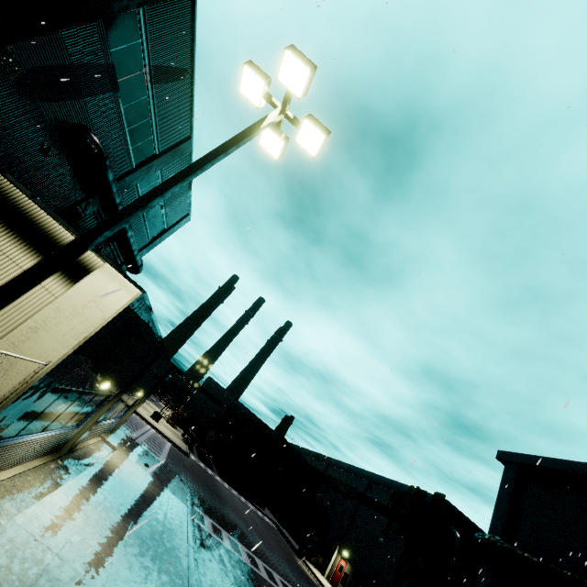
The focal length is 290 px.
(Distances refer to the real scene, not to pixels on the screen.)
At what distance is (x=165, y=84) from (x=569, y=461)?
32.2 m

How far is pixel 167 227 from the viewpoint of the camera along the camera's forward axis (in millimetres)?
23531

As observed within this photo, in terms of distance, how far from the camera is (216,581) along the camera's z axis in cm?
1172

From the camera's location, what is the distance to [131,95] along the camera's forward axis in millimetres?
12773

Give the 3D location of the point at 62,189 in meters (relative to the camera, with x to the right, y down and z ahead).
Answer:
(-10.32, -4.66, 13.12)

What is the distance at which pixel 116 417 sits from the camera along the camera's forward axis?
57.0 feet

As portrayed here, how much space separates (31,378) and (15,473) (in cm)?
539

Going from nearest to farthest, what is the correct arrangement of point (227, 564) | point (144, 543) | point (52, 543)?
1. point (52, 543)
2. point (144, 543)
3. point (227, 564)

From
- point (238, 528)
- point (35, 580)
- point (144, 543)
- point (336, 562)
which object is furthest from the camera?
point (336, 562)

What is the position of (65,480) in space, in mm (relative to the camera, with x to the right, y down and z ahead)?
(-7766, 6359, 10000)

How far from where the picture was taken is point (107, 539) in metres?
8.24

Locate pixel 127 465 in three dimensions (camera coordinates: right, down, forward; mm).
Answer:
(-8527, 8858, 15117)

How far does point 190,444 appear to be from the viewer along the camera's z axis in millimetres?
47781

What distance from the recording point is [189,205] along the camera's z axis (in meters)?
23.8

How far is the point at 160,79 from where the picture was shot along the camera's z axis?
520 inches

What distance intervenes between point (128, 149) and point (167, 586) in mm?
17356

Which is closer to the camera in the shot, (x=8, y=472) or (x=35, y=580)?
(x=35, y=580)

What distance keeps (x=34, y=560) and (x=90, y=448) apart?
366 inches

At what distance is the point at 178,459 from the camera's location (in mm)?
29250

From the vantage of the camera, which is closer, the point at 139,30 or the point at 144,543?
the point at 144,543

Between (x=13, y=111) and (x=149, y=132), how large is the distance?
632cm

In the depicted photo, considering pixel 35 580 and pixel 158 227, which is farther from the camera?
pixel 158 227

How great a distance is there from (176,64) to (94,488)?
1759 centimetres
